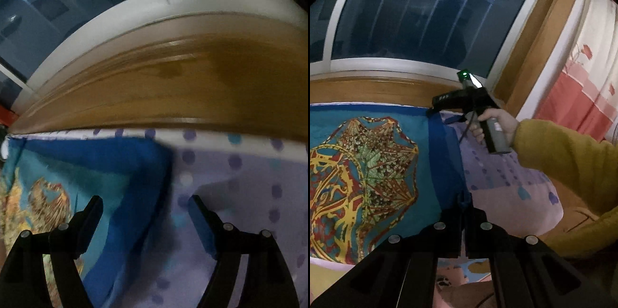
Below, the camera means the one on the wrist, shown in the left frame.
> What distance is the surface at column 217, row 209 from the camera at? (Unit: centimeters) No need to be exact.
~9 cm
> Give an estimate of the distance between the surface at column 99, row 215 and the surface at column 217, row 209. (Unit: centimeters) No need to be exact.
~9 cm
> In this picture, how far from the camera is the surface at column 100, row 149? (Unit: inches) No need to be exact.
~6 in
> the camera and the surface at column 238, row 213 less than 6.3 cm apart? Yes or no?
No
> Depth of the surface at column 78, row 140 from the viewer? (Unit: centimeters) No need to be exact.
~19 cm
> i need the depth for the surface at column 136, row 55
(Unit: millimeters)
~97 mm
